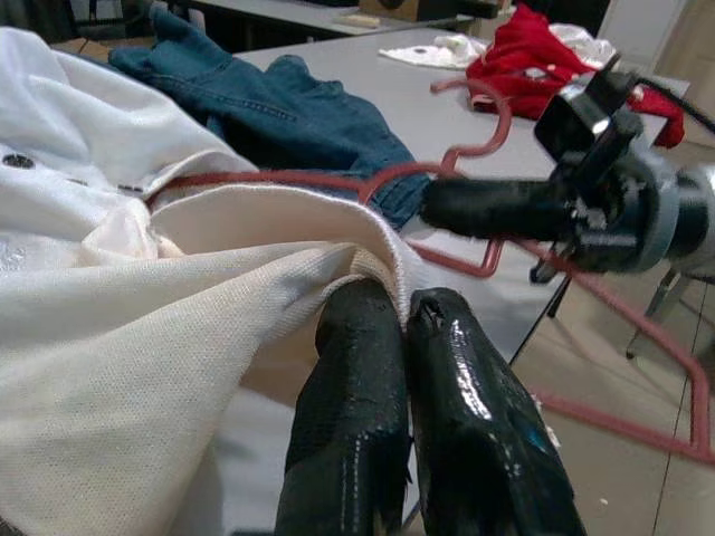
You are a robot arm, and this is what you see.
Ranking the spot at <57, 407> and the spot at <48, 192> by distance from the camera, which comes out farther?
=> the spot at <48, 192>
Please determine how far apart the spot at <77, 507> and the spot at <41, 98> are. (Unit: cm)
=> 21.2 cm
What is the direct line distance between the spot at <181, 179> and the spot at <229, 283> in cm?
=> 18.8 cm
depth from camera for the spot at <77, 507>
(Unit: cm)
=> 8.8 cm
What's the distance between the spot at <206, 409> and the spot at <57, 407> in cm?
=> 3.5 cm
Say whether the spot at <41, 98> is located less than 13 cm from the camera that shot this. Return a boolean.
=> false
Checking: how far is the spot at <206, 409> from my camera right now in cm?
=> 8.7 cm
